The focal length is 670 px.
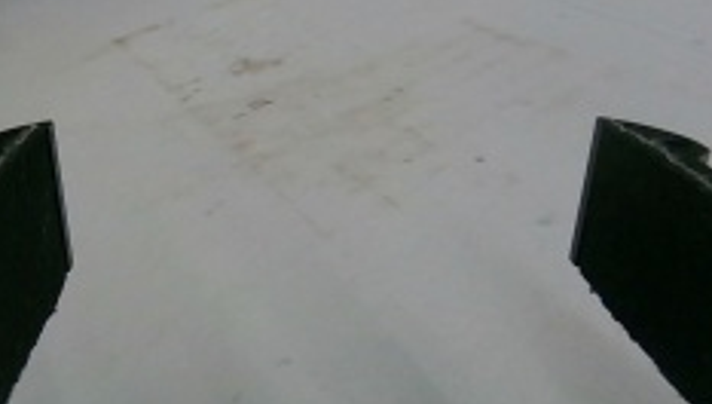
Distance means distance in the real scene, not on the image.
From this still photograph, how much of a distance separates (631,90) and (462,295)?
0.109 meters

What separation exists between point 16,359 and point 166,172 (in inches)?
5.12

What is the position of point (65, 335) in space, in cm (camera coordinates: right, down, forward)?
(-7.3, 3.4, 16.0)

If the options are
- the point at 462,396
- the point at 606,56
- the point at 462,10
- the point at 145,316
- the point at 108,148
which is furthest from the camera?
the point at 462,10

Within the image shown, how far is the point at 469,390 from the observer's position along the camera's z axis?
143mm

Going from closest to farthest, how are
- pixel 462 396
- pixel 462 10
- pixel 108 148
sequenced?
pixel 462 396
pixel 108 148
pixel 462 10

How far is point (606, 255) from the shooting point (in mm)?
106

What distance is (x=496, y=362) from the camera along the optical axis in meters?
0.149

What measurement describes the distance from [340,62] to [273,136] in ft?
0.174

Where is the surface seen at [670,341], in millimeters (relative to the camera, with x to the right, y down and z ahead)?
(40, 18, 92)

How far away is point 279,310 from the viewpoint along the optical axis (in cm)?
16.3

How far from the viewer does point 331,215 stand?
190mm

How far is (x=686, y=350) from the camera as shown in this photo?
89mm

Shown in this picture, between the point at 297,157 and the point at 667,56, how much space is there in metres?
0.135

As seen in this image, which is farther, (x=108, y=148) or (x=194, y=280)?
(x=108, y=148)

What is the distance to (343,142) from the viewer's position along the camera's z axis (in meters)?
0.218

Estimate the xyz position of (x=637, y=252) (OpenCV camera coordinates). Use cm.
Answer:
(3.9, 0.7, 9.9)

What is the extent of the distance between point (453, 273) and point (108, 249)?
3.78 inches

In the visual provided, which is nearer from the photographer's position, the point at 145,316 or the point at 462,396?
the point at 462,396

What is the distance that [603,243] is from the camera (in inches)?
4.23

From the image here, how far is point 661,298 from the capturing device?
0.093m

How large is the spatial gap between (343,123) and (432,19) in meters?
0.084
